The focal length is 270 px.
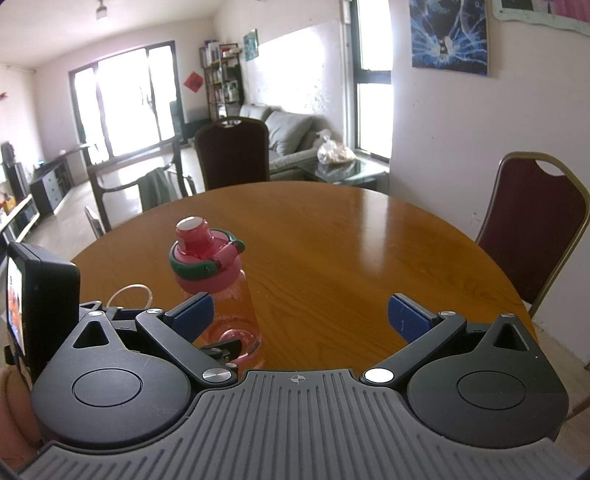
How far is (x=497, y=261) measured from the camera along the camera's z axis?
2.874 feet

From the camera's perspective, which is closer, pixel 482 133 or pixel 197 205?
pixel 197 205

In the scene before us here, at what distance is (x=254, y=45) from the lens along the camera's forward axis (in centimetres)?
313.8

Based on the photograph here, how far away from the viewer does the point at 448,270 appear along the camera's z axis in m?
0.45

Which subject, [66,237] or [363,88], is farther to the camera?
[66,237]

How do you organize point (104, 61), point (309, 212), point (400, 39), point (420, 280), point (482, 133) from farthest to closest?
point (104, 61), point (400, 39), point (482, 133), point (309, 212), point (420, 280)

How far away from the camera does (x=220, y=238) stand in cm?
25.8

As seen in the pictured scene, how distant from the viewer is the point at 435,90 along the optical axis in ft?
4.24

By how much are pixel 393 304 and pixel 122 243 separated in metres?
0.70

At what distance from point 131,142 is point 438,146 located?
5.27m

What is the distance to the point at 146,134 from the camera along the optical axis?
450.9cm

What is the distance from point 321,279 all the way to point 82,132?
227.45 inches

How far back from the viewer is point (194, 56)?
4.39 meters

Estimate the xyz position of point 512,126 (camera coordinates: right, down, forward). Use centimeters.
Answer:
(103.4, -56.2, 96.6)

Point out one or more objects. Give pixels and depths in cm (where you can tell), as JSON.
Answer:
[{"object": "bottle", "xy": [229, 296], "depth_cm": 25.9}, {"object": "glass", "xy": [130, 293]}]

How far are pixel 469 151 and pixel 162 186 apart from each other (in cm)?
156.4

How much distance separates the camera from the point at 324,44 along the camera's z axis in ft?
6.50

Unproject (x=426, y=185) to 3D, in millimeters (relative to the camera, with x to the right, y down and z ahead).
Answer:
(809, -359, 1637)
